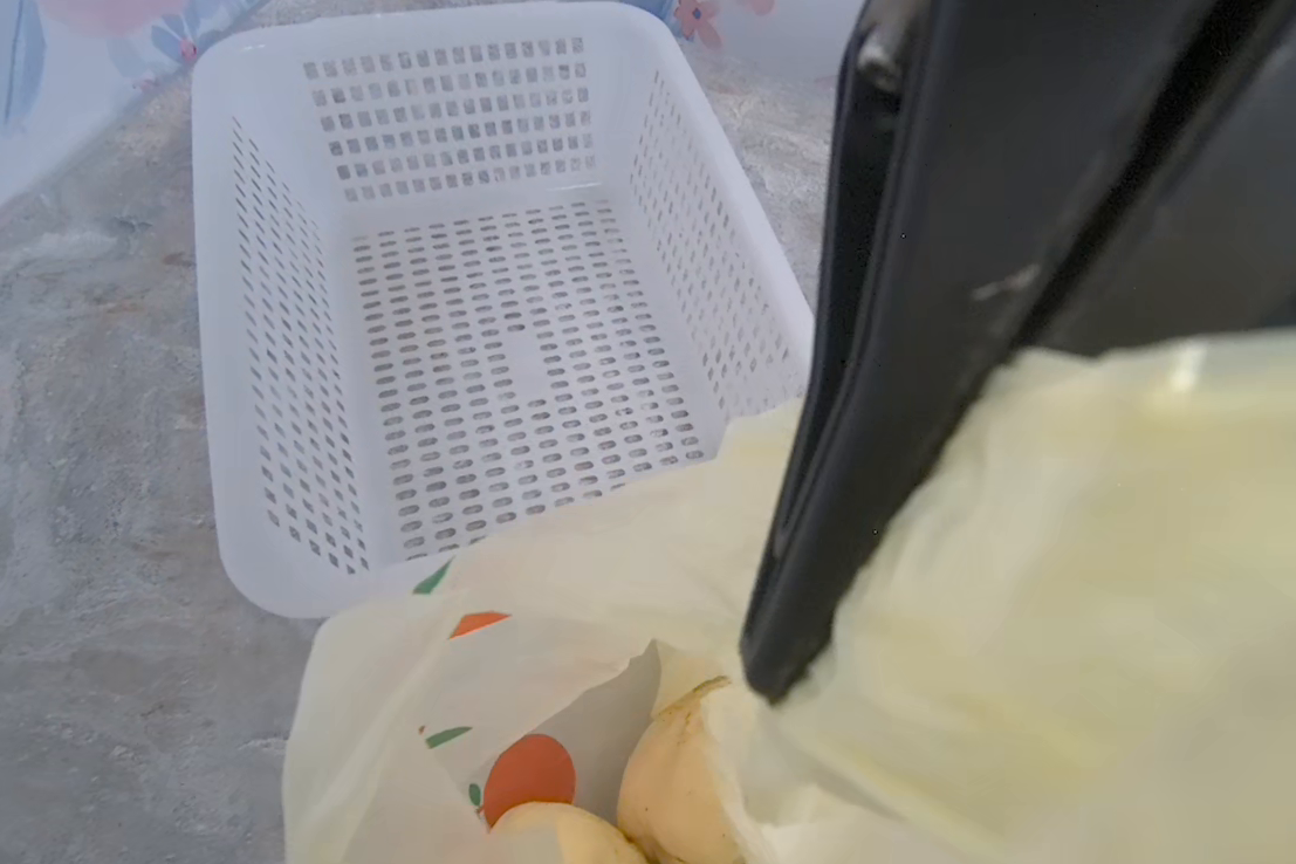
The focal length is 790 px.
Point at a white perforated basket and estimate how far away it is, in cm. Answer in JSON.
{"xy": [502, 303], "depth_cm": 49.9}
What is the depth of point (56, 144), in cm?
51.8
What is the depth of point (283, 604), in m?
0.29
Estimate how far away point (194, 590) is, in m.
0.39
